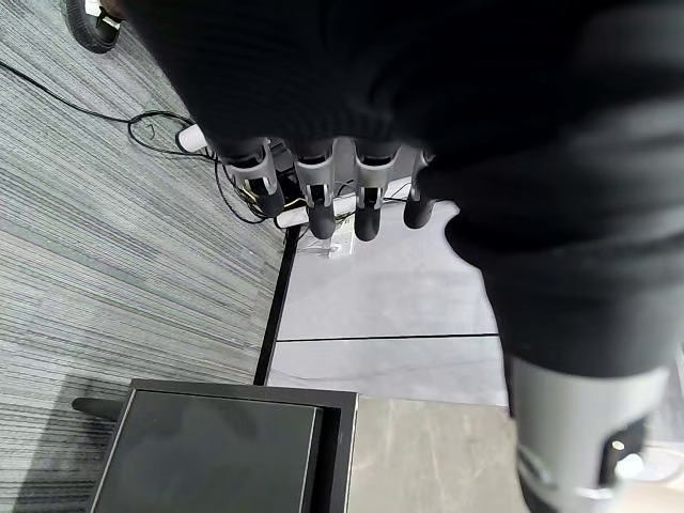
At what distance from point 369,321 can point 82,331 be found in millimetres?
600

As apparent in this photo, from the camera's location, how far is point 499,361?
709 mm

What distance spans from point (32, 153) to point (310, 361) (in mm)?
709

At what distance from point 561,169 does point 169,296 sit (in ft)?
2.830

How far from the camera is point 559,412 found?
64 millimetres

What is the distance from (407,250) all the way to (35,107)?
32.14 inches

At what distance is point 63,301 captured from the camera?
606 mm

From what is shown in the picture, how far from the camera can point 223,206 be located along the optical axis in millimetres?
940

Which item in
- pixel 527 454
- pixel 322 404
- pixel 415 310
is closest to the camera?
pixel 527 454

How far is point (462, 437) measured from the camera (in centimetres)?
28.5

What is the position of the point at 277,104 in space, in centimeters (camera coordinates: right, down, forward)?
(-1.3, -3.2, 6.2)

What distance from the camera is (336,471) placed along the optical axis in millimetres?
322

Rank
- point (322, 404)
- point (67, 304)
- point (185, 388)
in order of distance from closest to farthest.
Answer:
1. point (322, 404)
2. point (185, 388)
3. point (67, 304)

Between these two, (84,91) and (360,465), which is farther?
(84,91)

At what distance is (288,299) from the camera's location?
1.009 metres

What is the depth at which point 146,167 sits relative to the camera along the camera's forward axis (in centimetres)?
76.5

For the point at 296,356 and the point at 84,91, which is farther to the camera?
the point at 296,356

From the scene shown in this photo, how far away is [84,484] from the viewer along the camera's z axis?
59.7 cm

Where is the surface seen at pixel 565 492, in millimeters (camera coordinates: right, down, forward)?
(58, 57, 89)

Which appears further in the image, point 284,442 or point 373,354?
point 373,354

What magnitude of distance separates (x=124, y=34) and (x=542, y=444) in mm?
1035

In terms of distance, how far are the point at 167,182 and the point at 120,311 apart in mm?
321

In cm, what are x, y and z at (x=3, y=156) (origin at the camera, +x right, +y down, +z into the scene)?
(-57.4, -20.1, 55.2)
